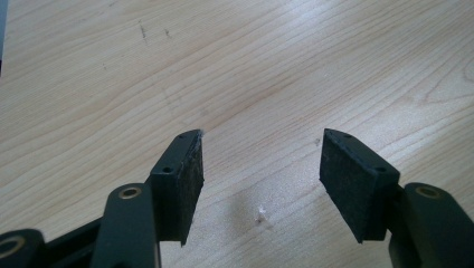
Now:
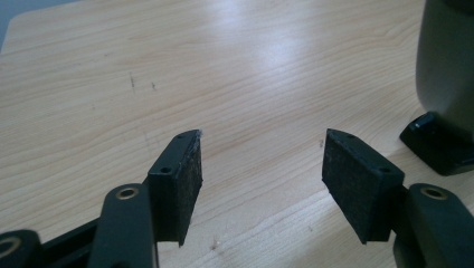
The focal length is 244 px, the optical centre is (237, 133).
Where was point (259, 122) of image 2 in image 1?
[302, 60]
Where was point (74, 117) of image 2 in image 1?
[86, 81]
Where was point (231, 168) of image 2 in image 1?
[272, 121]
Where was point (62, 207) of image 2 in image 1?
[86, 181]
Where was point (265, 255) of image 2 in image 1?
[326, 227]
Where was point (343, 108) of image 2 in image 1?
[419, 27]
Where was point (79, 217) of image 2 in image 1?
[105, 191]
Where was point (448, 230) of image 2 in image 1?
on the gripper
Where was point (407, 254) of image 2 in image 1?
on the gripper
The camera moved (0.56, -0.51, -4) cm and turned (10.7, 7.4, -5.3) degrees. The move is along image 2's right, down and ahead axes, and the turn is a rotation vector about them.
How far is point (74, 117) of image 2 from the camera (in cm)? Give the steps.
In image 1: (86, 81)
Lens distortion: small
Corrected for the turn = (86, 81) rotated by (-10.7, -7.4, 5.3) degrees = (48, 109)
Shift in x = 48 - 74 = -26 px
Pixels from centre = 48 - 237 = -189 px
Depth = (focal length * move right - pixels from centre * move ahead) / shift = (244 * 0.56 - (-189) * (-4)) / (-26) = (136.64 - 756) / (-26) = -619.36 / (-26) = 23.8 cm
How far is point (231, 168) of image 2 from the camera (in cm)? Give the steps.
In image 1: (272, 121)
Lens distortion: small
Corrected for the turn = (272, 121) rotated by (-10.7, -7.4, 5.3) degrees = (239, 169)
Shift in x = 239 - 231 = 8 px, too small to triangulate
Depth ~ 19.6 cm
